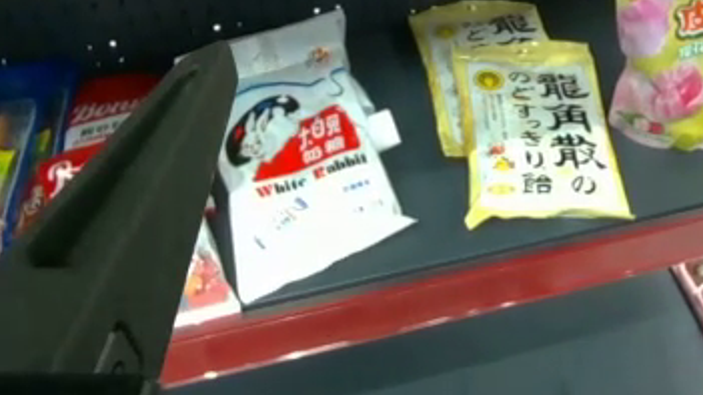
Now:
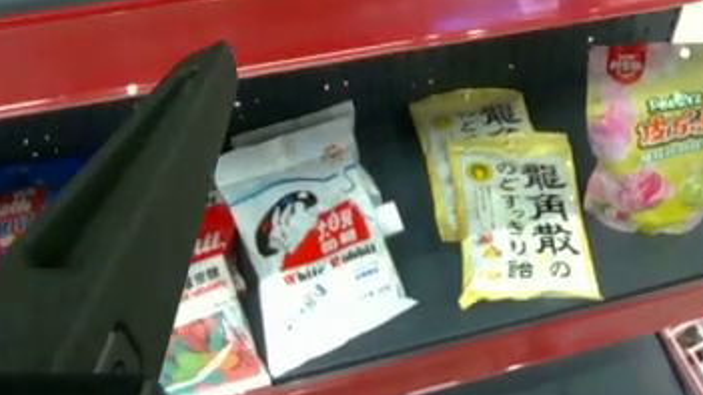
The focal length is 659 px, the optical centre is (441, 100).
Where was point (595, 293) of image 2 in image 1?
[626, 212]
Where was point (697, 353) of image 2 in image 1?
out of view
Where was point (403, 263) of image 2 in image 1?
[399, 179]
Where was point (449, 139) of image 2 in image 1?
[453, 48]
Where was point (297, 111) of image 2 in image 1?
[280, 22]
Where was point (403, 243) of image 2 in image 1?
[400, 158]
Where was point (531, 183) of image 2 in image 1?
[549, 93]
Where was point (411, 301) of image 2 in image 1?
[408, 219]
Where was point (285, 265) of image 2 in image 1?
[259, 176]
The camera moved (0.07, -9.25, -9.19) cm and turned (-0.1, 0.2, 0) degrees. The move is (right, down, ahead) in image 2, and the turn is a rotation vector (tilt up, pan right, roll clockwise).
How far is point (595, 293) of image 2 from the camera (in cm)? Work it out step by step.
In image 1: (626, 212)
Lens distortion: small
Without the rotation = (626, 212) rotated by (0.1, -0.2, 0) degrees = (623, 211)
Shift in y = 211 - 293 = -82 px
Pixels from centre = 211 - 100 = 111 px
Depth = (focal length × move down - pixels from centre × move ahead) / shift = (659 × (-9.25) - 111 × (-9.19)) / (-82) = (-6095.75 - (-1020.09)) / (-82) = -5075.66 / (-82) = 61.9 cm
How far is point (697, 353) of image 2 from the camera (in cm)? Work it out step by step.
In image 1: out of view, so can't triangulate
Estimated depth ≈ 102.0 cm
